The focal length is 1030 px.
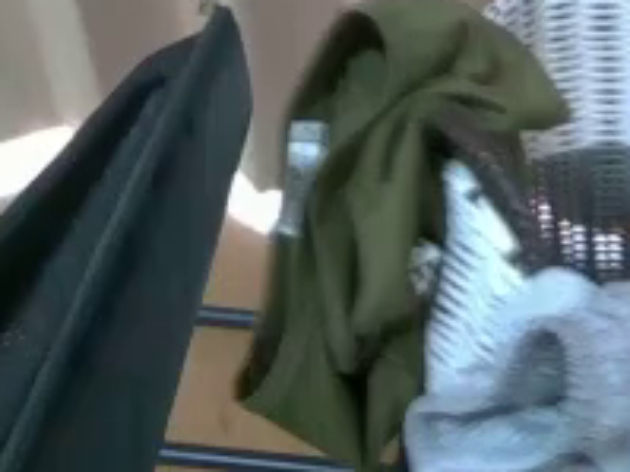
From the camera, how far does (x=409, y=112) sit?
1.411 ft

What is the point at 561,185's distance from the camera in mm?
693

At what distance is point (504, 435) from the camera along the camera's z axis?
1.116ft

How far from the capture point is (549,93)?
0.467 m

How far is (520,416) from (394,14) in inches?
7.50

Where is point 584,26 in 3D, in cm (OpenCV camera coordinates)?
(16.8, -13.1, 62.1)

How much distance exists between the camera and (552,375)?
0.324m

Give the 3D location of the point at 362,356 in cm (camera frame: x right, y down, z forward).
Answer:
(2.4, 5.5, 48.7)

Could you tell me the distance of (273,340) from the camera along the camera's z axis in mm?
521

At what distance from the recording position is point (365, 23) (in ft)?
1.467

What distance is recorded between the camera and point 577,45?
0.634m

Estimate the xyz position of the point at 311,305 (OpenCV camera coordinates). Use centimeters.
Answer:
(0.1, 3.2, 49.3)

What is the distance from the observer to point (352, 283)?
47.5 cm

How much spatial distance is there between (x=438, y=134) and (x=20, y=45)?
709 millimetres
